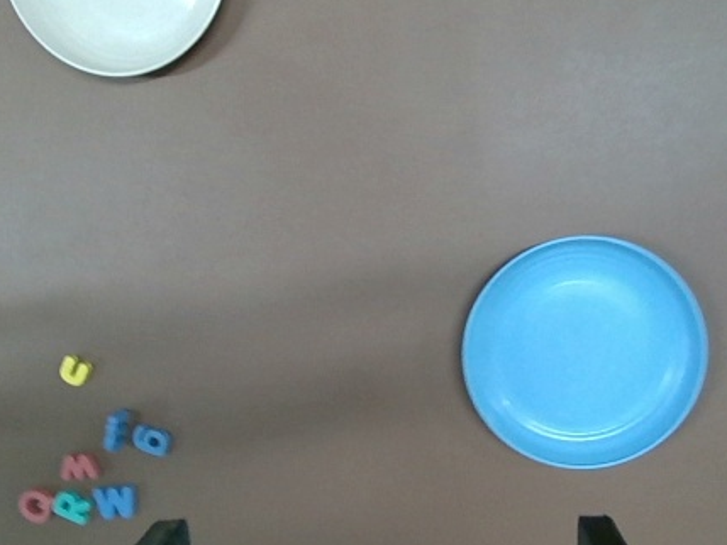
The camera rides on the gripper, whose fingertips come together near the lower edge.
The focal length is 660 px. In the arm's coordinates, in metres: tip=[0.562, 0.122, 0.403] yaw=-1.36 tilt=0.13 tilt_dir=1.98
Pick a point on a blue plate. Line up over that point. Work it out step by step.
Blue plate: pixel (585, 352)
Going straight down, the gripper lands at: (472, 291)
Offset right in the image: about 0.096 m
Offset up in the image: about -0.052 m
Image right, in the arm's axes = (cos(yaw), sin(yaw)) = (cos(-1.36), sin(-1.36)) = (0.209, -0.978)
Image up, in the arm's axes = (-sin(yaw), cos(yaw)) = (0.978, 0.209)
Move = offset right * image right + offset up * image up = 0.096 * (0.209, -0.978) + (-0.052) * (0.978, 0.209) = (-0.031, -0.105) m
Goal = tip + move = (0.562, 0.122) + (-0.031, -0.105) = (0.531, 0.017) m
Length of the move = sqrt((-0.031)^2 + (-0.105)^2) = 0.109 m
Lined up already (within 0.02 m)? 0.109 >= 0.02, so no
